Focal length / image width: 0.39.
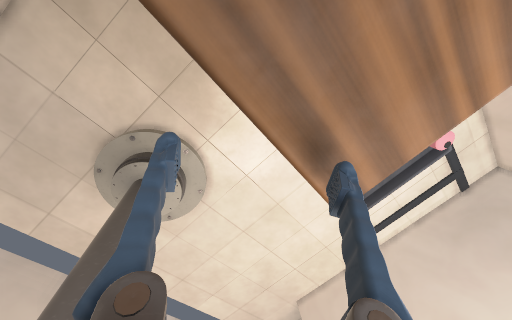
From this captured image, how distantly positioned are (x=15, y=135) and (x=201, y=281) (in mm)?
1350

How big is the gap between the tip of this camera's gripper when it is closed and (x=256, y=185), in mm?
1090

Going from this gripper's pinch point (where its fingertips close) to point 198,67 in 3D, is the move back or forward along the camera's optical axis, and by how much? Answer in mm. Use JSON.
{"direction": "forward", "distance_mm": 764}

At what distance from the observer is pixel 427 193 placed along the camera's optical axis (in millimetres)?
1484

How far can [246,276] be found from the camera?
159.4 centimetres

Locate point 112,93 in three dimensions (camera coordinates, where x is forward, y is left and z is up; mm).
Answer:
(932, 637, 295)

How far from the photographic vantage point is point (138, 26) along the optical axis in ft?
2.771

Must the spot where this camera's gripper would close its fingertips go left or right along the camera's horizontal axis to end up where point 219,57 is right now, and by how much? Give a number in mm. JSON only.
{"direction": "left", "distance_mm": 27}

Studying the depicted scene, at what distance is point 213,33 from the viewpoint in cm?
14.1

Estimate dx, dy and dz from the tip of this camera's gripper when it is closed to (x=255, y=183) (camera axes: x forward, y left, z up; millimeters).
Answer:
(1073, 4, -137)

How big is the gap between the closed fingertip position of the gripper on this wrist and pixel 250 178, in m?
1.058

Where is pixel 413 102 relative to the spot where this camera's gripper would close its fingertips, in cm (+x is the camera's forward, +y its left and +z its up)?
(0.9, -13.8, 5.4)

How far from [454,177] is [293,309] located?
1657 mm

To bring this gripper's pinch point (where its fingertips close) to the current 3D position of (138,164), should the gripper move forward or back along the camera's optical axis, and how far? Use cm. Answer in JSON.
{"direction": "forward", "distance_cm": 76.8}

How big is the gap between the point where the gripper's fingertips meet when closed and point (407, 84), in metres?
0.144

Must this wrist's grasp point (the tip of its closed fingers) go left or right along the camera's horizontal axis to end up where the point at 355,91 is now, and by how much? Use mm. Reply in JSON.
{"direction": "right", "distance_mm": 81}

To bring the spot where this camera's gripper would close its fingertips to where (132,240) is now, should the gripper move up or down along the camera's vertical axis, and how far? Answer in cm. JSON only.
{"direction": "down", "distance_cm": 2.8}

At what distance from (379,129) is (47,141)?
1336 mm

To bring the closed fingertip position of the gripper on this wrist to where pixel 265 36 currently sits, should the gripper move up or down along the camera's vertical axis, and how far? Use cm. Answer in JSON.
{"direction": "up", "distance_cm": 8.9}

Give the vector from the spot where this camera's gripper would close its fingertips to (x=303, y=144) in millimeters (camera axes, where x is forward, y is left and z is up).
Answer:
(10, -41, 17)
